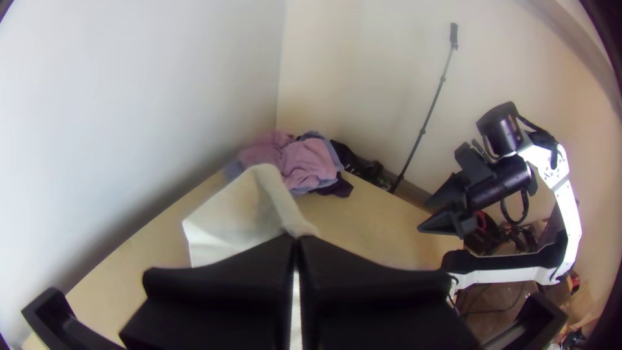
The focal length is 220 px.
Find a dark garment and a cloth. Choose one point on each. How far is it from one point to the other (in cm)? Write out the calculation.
Dark garment: pixel (340, 190), depth ~ 61.1 cm
Cloth: pixel (301, 158), depth ~ 55.6 cm
Gap in the image plane ~ 13.7 cm
Depth gap = 61.1 - 55.6 = 5.5 cm
Total distance = sqrt(gap in the image plane**2 + depth gap**2) = sqrt(13.7**2 + 5.5**2) = 14.8 cm
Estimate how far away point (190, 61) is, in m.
0.56
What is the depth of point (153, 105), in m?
0.53
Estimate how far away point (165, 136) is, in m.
0.62
